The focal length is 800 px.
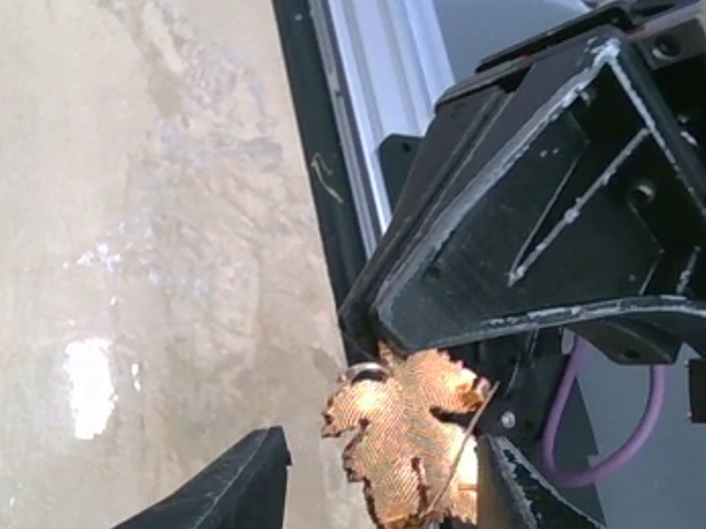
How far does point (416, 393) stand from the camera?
16.1cm

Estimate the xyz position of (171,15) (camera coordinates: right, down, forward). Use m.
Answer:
(-0.100, -0.139, 0.464)

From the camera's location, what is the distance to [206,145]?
438mm

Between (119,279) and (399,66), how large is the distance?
0.821ft

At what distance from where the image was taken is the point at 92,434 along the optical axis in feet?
1.134

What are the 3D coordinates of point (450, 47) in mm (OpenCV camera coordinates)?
(70, -153, 570)

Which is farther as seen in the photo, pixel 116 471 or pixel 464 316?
pixel 116 471

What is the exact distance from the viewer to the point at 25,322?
35.1cm

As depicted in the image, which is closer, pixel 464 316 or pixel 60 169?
pixel 464 316

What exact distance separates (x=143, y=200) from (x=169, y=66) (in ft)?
0.287

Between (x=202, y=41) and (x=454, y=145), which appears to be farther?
(x=202, y=41)

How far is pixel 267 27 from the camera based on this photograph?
19.63 inches

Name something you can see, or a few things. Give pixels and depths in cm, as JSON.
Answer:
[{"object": "brooch", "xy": [405, 434], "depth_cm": 15.8}]

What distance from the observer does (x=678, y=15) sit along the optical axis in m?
0.174

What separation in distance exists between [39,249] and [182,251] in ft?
0.217

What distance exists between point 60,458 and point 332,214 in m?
0.206

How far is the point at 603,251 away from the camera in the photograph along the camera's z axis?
18.7 cm

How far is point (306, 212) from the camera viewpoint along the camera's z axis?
45.4 centimetres
